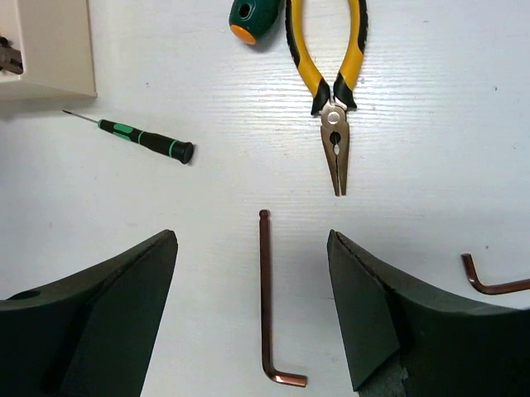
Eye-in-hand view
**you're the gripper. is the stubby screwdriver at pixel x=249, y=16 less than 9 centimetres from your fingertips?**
No

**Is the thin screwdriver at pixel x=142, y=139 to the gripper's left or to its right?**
It's left for the thin screwdriver at pixel x=142, y=139.

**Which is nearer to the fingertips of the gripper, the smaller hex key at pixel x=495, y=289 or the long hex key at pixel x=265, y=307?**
the long hex key

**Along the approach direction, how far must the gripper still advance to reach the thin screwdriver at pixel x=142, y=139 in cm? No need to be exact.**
Close to 14 centimetres.

